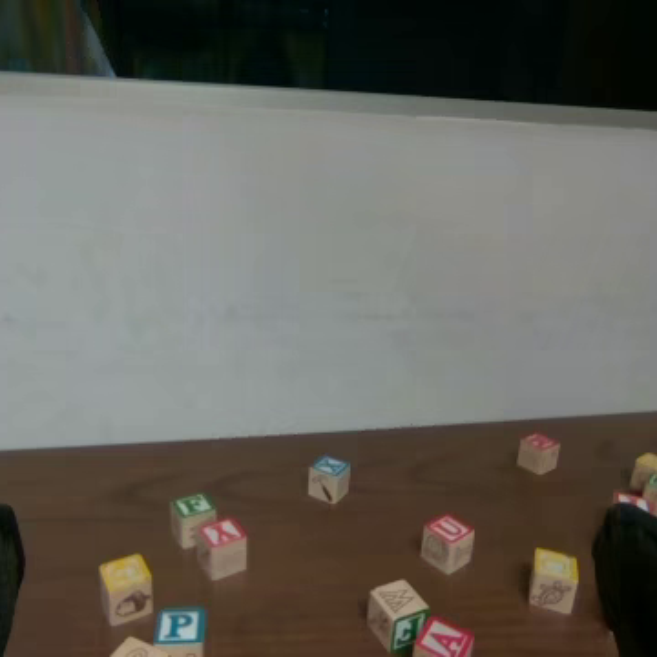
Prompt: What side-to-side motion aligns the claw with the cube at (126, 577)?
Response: left: 0.123m

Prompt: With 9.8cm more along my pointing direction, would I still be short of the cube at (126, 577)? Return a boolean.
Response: true

